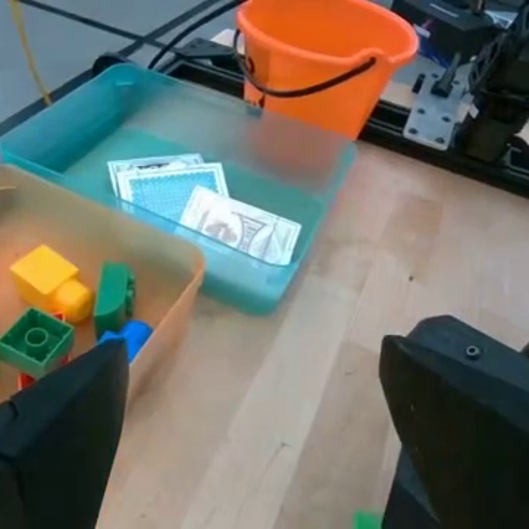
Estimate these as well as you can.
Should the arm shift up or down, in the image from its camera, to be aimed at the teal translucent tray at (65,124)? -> up
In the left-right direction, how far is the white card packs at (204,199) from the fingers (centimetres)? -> 1.4 to the left
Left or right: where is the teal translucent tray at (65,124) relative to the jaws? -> left
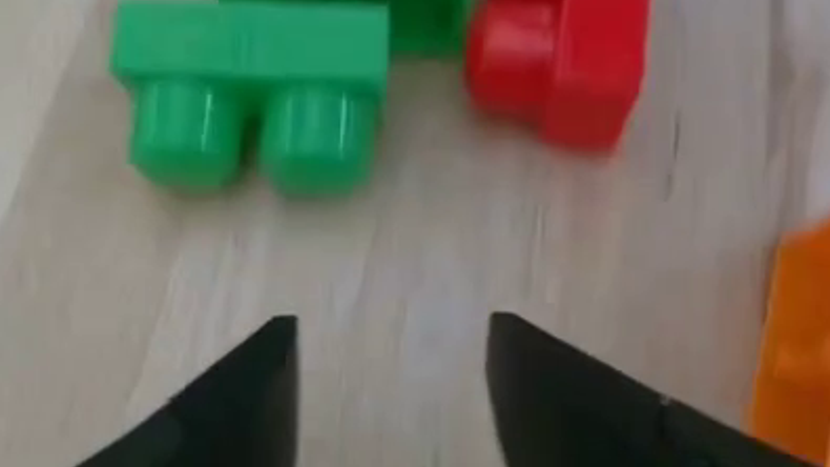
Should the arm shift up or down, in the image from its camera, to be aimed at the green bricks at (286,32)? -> up
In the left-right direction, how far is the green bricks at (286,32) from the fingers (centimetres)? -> 1.9 to the left
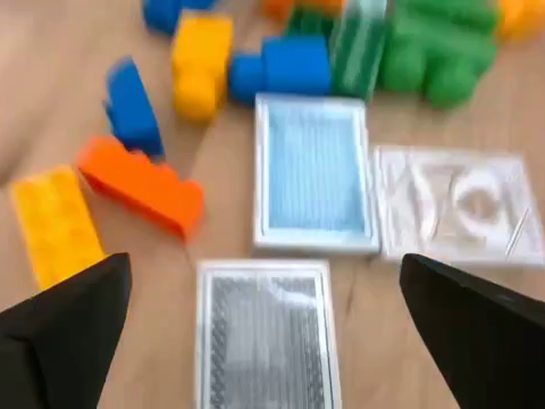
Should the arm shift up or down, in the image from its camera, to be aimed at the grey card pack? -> down
